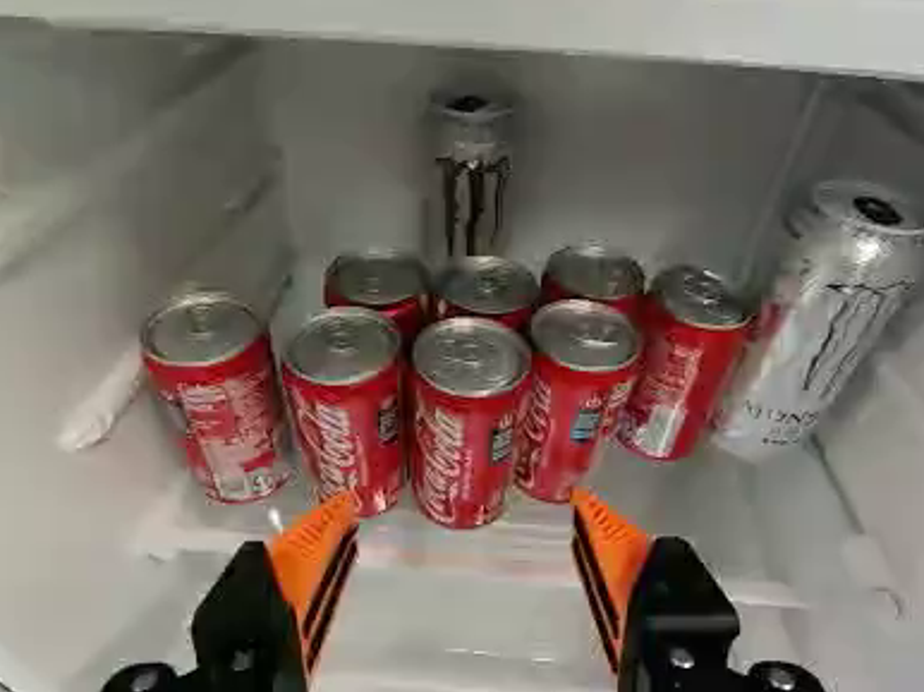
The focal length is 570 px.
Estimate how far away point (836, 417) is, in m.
0.346
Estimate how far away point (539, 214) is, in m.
0.439
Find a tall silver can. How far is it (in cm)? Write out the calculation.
Pixel: (827, 322)
Edges: (779, 451), (880, 184)
Span in pixels = √((880 − 779)² + (451 − 184)²) = 285 px
Actual span ≈ 14.8 cm
Depth = focal length × actual span / span in pixels = 570 × 14.8 / 285 = 29.6 cm
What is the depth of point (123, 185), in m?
0.257
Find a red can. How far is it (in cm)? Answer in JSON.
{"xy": [219, 403], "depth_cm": 26.3}
